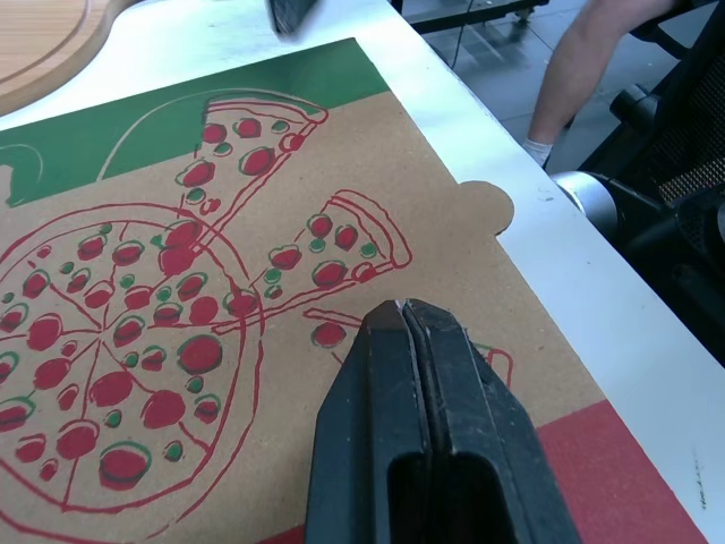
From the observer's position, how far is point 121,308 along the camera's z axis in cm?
11.5

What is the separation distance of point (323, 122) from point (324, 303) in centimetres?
7.0

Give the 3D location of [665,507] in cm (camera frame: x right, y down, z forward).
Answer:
(5.4, 4.2, 7.8)

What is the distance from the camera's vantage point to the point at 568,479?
8.0 cm

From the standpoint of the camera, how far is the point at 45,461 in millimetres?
93

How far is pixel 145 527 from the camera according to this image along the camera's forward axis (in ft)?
0.275

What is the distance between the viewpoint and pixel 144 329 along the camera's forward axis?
0.111 meters

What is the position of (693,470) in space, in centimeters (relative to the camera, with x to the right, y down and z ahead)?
(6.4, 3.9, 8.5)

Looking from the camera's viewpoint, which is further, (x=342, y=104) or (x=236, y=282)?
(x=342, y=104)

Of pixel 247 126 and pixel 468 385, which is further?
pixel 247 126

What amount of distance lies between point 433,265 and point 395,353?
46mm

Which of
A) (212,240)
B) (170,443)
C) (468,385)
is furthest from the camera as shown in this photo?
(212,240)

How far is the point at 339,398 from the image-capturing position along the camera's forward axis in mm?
68

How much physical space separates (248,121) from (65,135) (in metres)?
0.068

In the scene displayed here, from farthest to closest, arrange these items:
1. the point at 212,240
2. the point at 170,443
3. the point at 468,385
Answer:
the point at 212,240
the point at 170,443
the point at 468,385

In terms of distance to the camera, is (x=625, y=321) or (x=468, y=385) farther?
(x=625, y=321)

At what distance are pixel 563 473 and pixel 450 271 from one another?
5.0cm

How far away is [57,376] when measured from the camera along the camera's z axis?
0.105 meters

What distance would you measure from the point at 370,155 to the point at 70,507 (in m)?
0.114

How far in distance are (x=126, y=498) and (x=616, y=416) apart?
0.099 m

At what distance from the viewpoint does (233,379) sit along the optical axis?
0.100 metres

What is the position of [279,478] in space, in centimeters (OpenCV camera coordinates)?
(-1.6, 4.0, 8.7)

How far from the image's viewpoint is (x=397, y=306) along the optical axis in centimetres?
8.6
